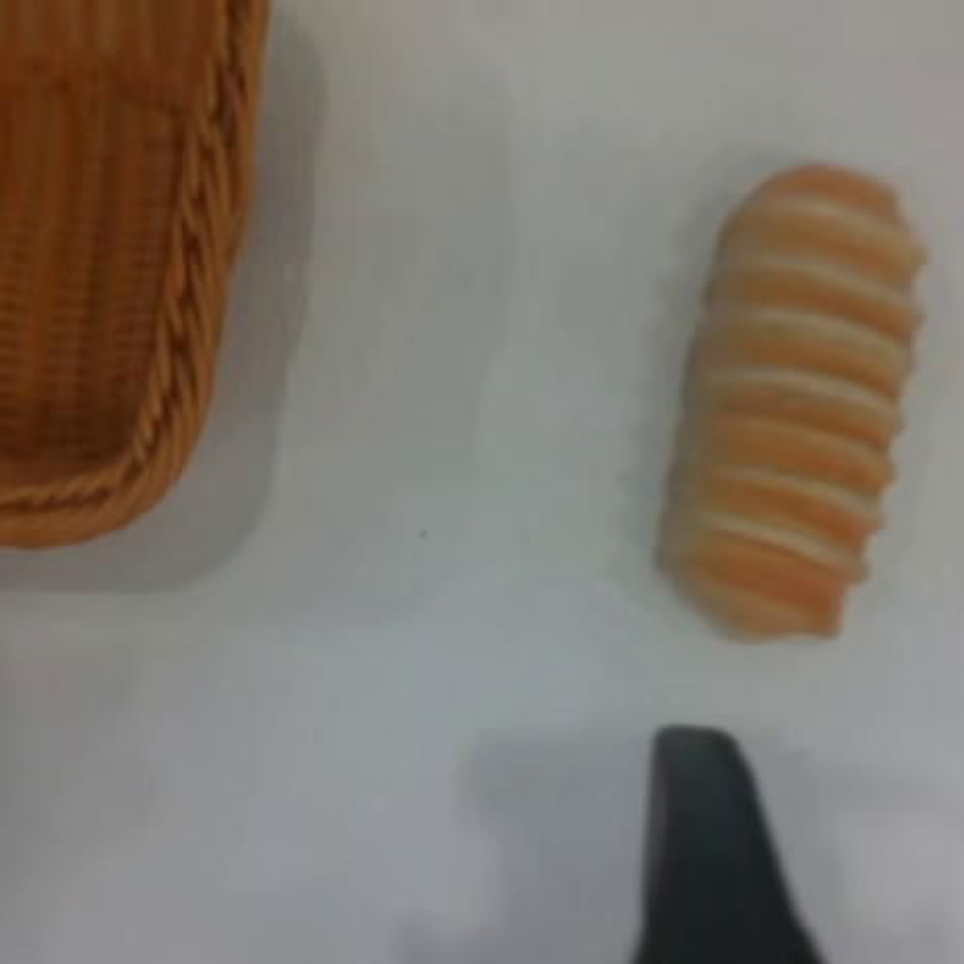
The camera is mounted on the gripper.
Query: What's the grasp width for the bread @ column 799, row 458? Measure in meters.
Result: 0.062 m
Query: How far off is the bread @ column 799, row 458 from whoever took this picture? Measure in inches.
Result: 13.7 in
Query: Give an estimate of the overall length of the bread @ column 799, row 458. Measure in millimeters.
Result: 144 mm
